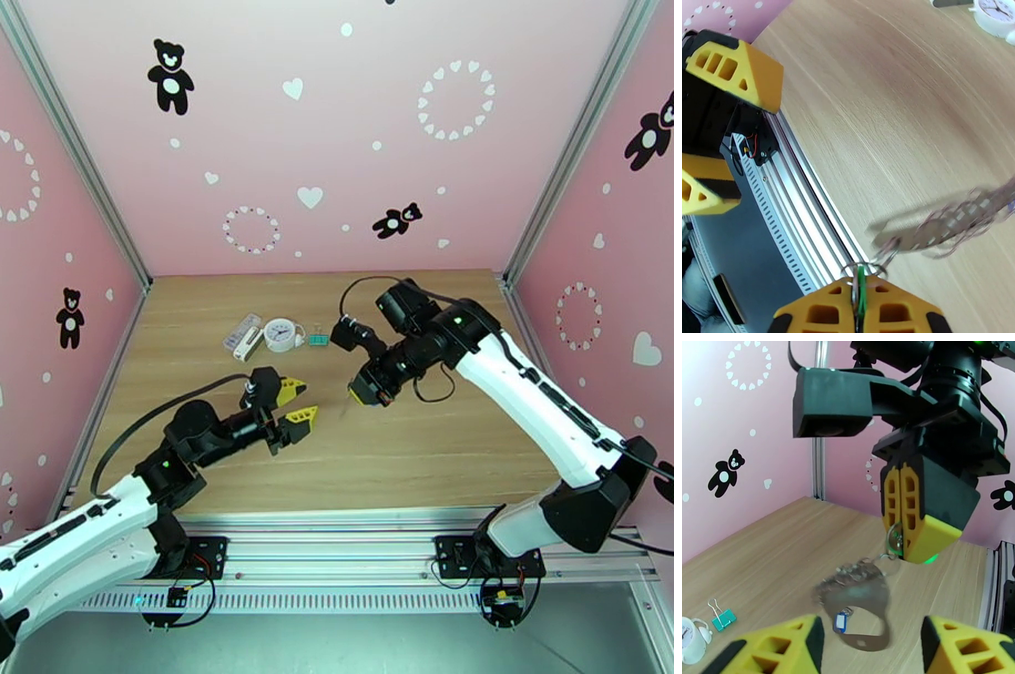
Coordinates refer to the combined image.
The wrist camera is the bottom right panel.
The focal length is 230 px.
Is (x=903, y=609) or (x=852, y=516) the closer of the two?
(x=903, y=609)

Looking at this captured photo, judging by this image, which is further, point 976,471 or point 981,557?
point 981,557

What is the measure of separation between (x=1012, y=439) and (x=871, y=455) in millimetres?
483

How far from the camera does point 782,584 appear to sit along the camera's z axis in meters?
0.465

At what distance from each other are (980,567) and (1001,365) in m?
0.497

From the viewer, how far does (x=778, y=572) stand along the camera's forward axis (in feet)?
1.651

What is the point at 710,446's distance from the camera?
0.532 meters

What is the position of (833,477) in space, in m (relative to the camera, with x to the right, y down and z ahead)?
(-0.063, -0.119, 0.921)

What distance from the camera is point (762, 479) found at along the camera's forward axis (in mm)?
725

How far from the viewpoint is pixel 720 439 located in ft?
1.808

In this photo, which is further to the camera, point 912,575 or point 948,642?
point 912,575

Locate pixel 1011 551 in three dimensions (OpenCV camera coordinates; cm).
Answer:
(49.0, 13.2, 55.7)

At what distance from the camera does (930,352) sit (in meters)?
0.142

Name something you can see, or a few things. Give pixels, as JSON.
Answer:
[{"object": "keyring", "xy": [858, 598]}]

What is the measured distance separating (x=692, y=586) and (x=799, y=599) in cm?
28.5

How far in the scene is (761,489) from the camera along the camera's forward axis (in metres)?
0.730

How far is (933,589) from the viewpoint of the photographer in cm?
44.5

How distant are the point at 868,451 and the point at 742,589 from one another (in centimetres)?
60.0
